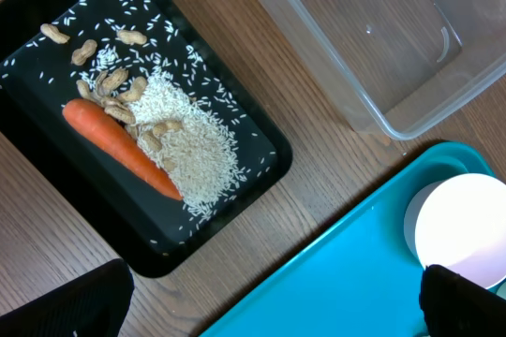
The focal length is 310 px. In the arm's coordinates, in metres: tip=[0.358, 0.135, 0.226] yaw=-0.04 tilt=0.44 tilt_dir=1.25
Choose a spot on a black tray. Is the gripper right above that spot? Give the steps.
Black tray: pixel (52, 146)
Going straight down, the gripper lands at: (248, 193)
Offset right in the picture ≈ -0.193 m
Offset up in the picture ≈ 0.048 m
Picture right, in the arm's axes = (cos(yaw), sin(yaw)) = (cos(-0.04), sin(-0.04)) = (0.999, -0.040)
Picture up, in the arm's axes = (-sin(yaw), cos(yaw)) = (0.040, 0.999)
Move = offset right × picture right + offset up × picture up = -0.193 × (0.999, -0.040) + 0.048 × (0.040, 0.999) = (-0.191, 0.056) m
Target = tip + move = (0.358, 0.135) + (-0.191, 0.056) = (0.167, 0.191) m
Length of the move = √((-0.191)² + 0.056²) = 0.199 m
Lined up (within 0.02 m)? 0.199 ≥ 0.02, so no
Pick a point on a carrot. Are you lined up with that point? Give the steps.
Carrot: pixel (94, 124)
Going straight down, the gripper lands at: (248, 193)
Offset right in the picture ≈ -0.143 m
Offset up in the picture ≈ 0.067 m
Picture right, in the arm's axes = (cos(yaw), sin(yaw)) = (cos(-0.04), sin(-0.04)) = (0.999, -0.040)
Picture up, in the arm's axes = (-sin(yaw), cos(yaw)) = (0.040, 0.999)
Move = offset right × picture right + offset up × picture up = -0.143 × (0.999, -0.040) + 0.067 × (0.040, 0.999) = (-0.140, 0.073) m
Target = tip + move = (0.358, 0.135) + (-0.140, 0.073) = (0.218, 0.208) m
Length of the move = √((-0.140)² + 0.073²) = 0.158 m
Lined up (within 0.02 m)? 0.158 ≥ 0.02, so no
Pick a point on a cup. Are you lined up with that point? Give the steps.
Cup: pixel (465, 220)
Going straight down, the gripper lands at: (248, 193)
Offset right in the picture ≈ 0.236 m
Offset up in the picture ≈ -0.030 m
Picture right, in the arm's axes = (cos(yaw), sin(yaw)) = (cos(-0.04), sin(-0.04)) = (0.999, -0.040)
Picture up, in the arm's axes = (-sin(yaw), cos(yaw)) = (0.040, 0.999)
Move = offset right × picture right + offset up × picture up = 0.236 × (0.999, -0.040) + (-0.030) × (0.040, 0.999) = (0.235, -0.039) m
Target = tip + move = (0.358, 0.135) + (0.235, -0.039) = (0.593, 0.096) m
Length of the move = √(0.235² + (-0.039)²) = 0.238 m
Lined up (within 0.02 m)? 0.238 ≥ 0.02, so no
